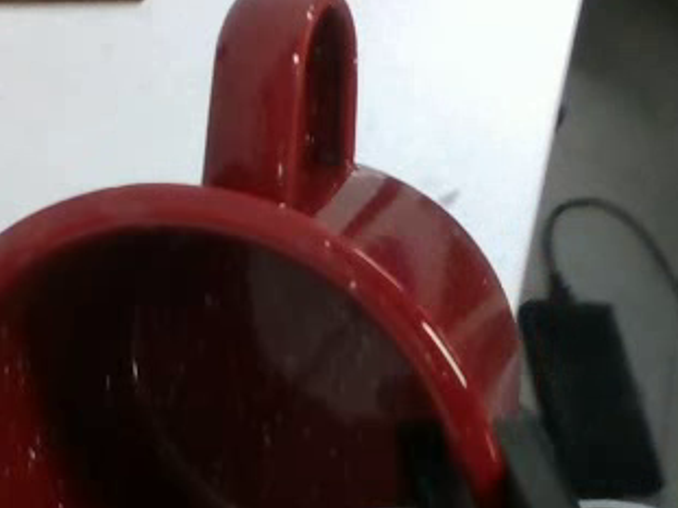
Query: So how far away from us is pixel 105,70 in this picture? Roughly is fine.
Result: The depth is 0.58 meters.
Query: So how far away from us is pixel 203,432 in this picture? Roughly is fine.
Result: The depth is 0.25 meters.
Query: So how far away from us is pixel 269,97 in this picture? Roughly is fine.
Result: The depth is 0.19 meters.
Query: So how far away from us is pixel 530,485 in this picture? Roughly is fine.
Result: The depth is 0.17 meters.
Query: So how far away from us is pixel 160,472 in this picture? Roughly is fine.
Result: The depth is 0.25 meters.
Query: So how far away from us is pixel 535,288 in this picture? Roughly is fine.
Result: The depth is 1.38 meters.
